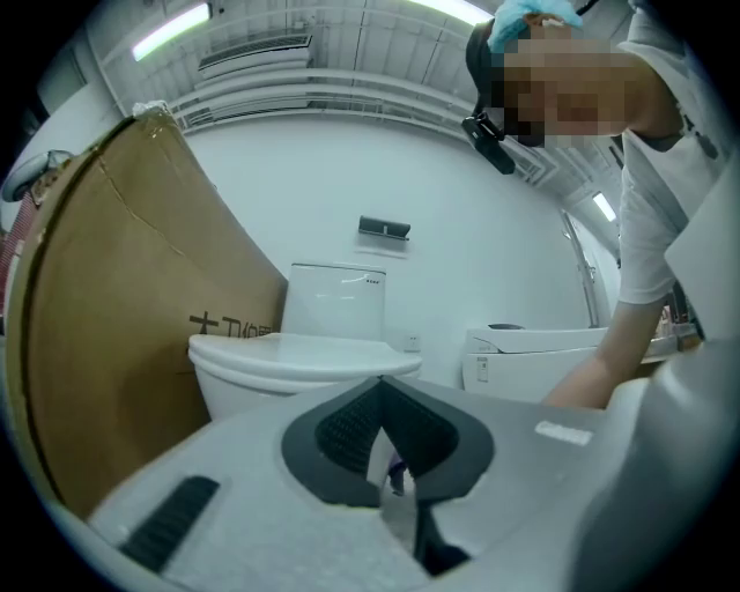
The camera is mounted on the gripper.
Comparing the toilet located at (x=303, y=364) with pixel (x=433, y=206), the object at greater depth is pixel (x=433, y=206).
Between pixel (x=352, y=288) and pixel (x=453, y=368), the more distant from the lens is pixel (x=453, y=368).
As far as I can tell, pixel (x=331, y=227) is 982 millimetres from the camera.
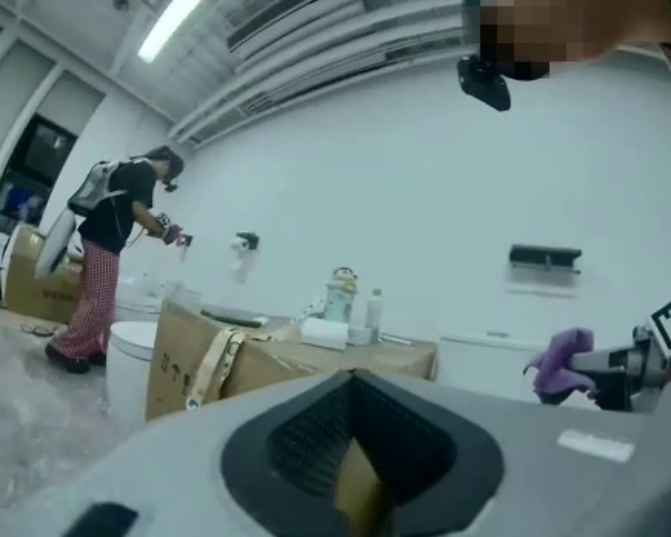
Comparing pixel (x=473, y=331) with pixel (x=271, y=340), the object at greater depth is pixel (x=473, y=331).
Between pixel (x=377, y=280) and pixel (x=227, y=165), the more distant from the lens is pixel (x=227, y=165).
As far as I can tell, pixel (x=514, y=86) is 973 millimetres from the camera.
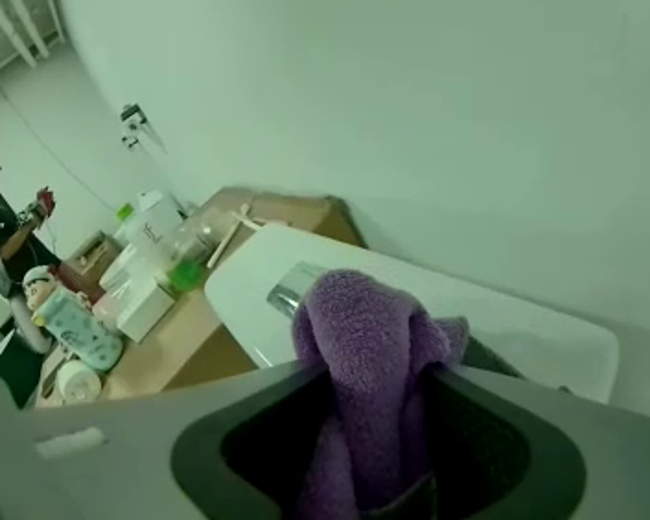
Comparing pixel (x=422, y=106) with the cloth located at (x=356, y=329), the object at greater depth is pixel (x=422, y=106).
Between pixel (x=358, y=452) and pixel (x=475, y=419), the more distant from the lens is pixel (x=358, y=452).
As far as I can tell, pixel (x=247, y=52) is 345 millimetres from the camera.
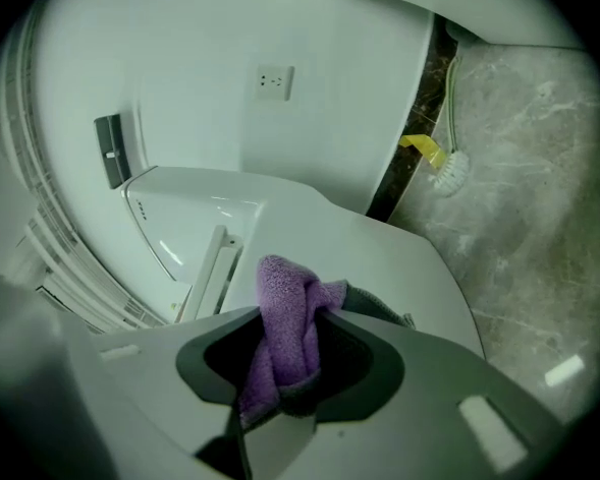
Comparing the tank located at (x=191, y=223) with the cloth located at (x=286, y=320), the object at greater depth is the tank.
Between pixel (x=189, y=227) and the lid located at (x=395, y=263), the more distant from the lens is pixel (x=189, y=227).
As far as I can tell, pixel (x=403, y=295) is 187 millimetres from the camera.
